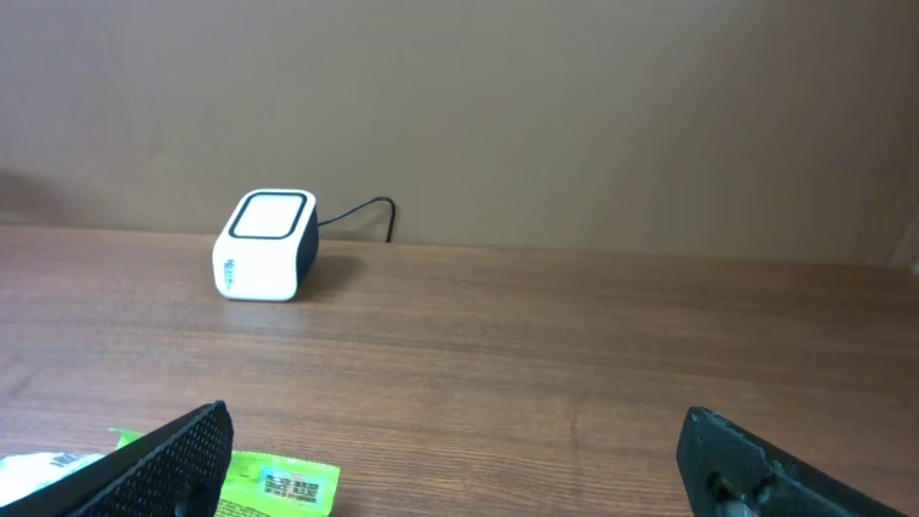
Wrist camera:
Operator: For a straight-on approach to the green snack packet, what lateral and vertical repositioning does the gripper need first in millimeters? Use a full sentence.
Robot: Aiming the tool tip at the green snack packet without moving forward requires 104 mm to the left and 160 mm down.
Operator: how far ahead of the gripper tips is the green snack packet along its axis
Answer in millimeters. Use a full sentence.
Robot: The forward distance from the fingertips along the approach axis to the green snack packet is 115 mm.
